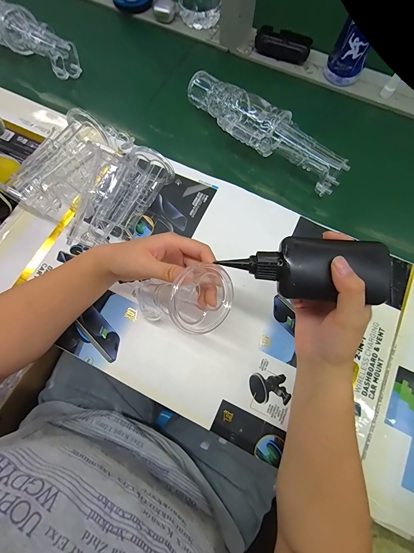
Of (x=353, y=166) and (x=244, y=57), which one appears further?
(x=353, y=166)

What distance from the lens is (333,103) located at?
0.545 metres

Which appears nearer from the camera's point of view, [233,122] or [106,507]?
[106,507]

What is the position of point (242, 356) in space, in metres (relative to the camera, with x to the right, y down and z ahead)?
(0.049, 0.108, 0.354)

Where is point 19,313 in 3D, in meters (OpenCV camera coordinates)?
(-0.211, 0.041, 0.294)

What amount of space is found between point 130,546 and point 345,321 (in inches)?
10.14

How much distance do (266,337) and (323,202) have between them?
1.511 feet

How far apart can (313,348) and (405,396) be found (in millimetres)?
203

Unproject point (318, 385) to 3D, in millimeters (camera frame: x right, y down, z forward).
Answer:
(108, 105, 254)

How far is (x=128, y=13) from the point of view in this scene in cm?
55.7

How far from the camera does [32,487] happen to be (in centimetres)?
22.0

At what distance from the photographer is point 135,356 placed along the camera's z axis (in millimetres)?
349

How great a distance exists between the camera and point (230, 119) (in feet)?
1.349

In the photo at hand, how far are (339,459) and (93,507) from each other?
237mm

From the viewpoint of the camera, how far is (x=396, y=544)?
0.399 meters

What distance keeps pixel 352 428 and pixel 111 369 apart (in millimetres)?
287

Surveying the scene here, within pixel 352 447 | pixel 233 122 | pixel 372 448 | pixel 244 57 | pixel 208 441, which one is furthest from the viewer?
pixel 244 57

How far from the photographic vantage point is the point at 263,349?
0.358 metres

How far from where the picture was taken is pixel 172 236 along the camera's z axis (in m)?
0.275

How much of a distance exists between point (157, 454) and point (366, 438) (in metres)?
0.287

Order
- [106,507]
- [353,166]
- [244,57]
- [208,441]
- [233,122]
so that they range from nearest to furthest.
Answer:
1. [106,507]
2. [233,122]
3. [208,441]
4. [244,57]
5. [353,166]

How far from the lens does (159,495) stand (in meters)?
0.276
